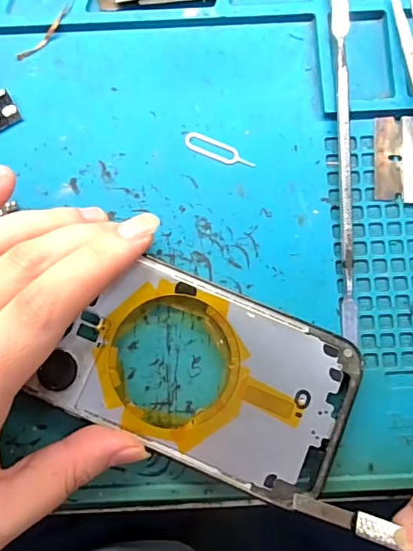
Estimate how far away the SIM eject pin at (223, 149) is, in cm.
20.4
